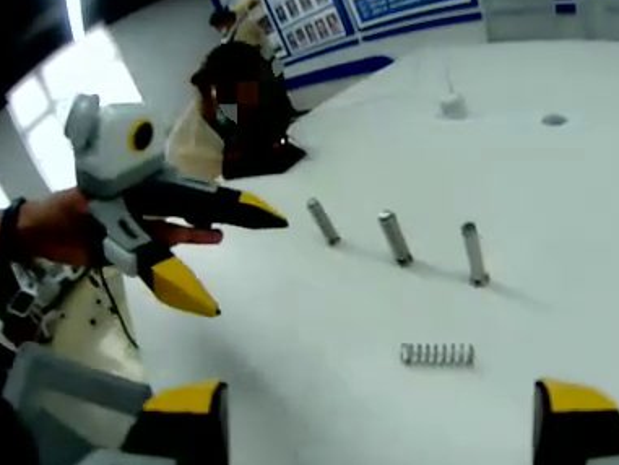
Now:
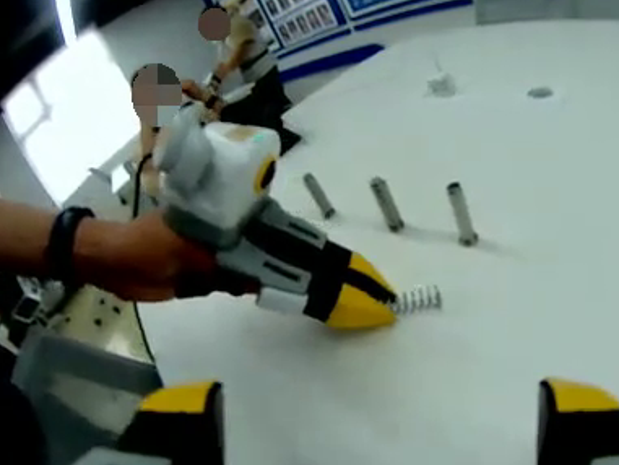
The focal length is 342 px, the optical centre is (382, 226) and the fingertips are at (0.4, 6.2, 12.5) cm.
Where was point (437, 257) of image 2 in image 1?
[446, 296]
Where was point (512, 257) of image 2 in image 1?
[522, 299]
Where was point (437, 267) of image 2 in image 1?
[446, 307]
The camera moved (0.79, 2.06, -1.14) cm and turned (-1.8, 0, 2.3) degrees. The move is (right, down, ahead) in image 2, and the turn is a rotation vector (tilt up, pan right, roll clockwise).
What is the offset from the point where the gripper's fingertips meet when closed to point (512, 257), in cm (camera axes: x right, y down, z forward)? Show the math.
Same point in image 1: (522, 299)
Lens distortion: too large to triangulate
Depth ≈ 25.2 cm
Right of the camera ≈ 10.1 cm
Down from the camera ≈ 2.5 cm
Offset = (right, down, depth) - fingertips = (10.1, 2.5, 25.2) - (0.4, 6.2, 12.5) = (9.7, -3.7, 12.7) cm
Would closing now pinch that exact spot? no
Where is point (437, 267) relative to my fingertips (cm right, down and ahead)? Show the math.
Same point in image 1: (446, 307)
Lens distortion: too large to triangulate
Depth ≈ 27.5 cm
Right of the camera = (x - centre x) × depth / focal length = (437 - 382) × 27.5 / 342 = 4.4 cm
Down from the camera = (y - centre y) × depth / focal length = (267 - 226) × 27.5 / 342 = 3.3 cm
Offset = (right, down, depth) - fingertips = (4.4, 3.3, 27.5) - (0.4, 6.2, 12.5) = (4.0, -2.9, 15.0) cm
Would closing now pinch that exact spot? no
